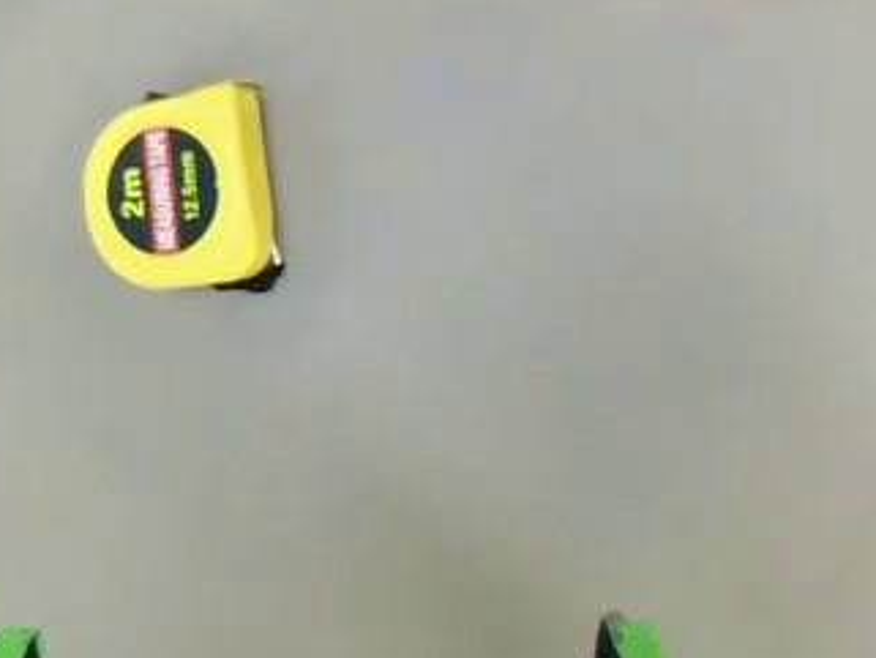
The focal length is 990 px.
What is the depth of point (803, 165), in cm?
25.8
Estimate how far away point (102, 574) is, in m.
0.344
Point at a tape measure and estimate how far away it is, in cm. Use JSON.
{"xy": [176, 184], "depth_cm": 29.3}
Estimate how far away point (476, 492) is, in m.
0.299
